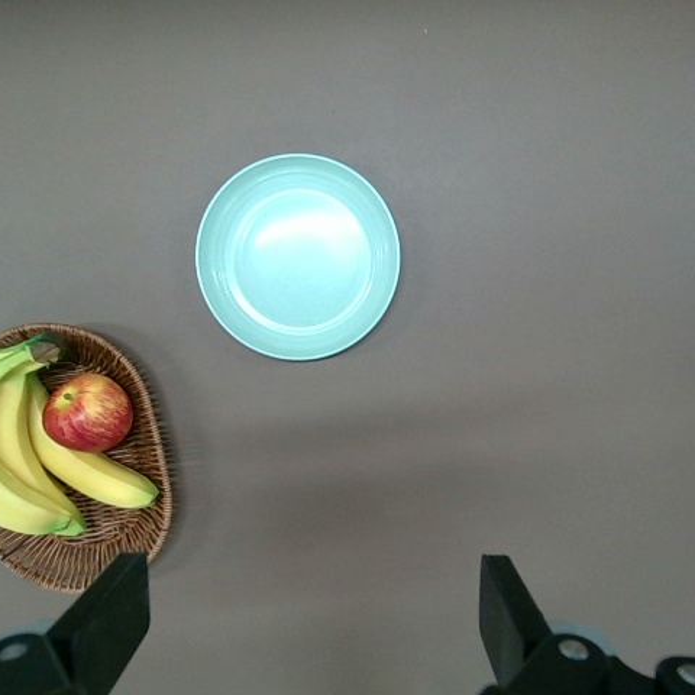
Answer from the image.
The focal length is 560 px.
1. width check, the plate near [297, 239] vs 35 cm: is it wider
(Y/N)
N.
2. For this image, determine the depth of the brown wicker basket.
59.2 cm.
